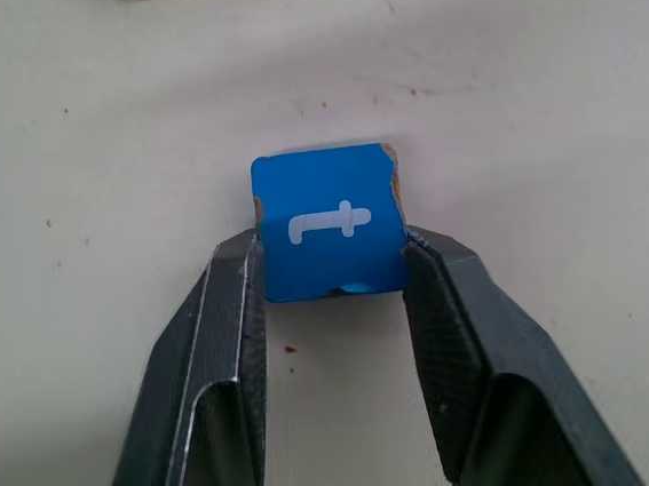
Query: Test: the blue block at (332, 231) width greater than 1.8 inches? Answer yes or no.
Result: no
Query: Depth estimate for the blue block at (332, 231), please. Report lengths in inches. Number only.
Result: 3.7
